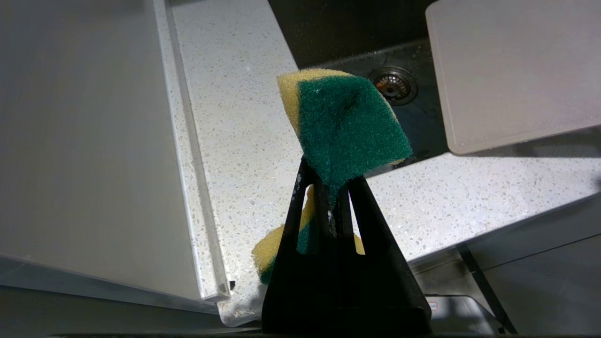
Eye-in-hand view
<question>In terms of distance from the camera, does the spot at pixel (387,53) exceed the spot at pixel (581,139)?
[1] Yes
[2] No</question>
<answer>[1]</answer>
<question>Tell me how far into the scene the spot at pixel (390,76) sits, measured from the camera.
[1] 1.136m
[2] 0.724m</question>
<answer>[2]</answer>
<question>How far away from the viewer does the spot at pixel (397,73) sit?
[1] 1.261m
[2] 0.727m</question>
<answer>[2]</answer>
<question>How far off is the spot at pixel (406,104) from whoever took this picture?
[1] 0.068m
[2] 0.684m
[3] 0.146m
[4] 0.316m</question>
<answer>[2]</answer>
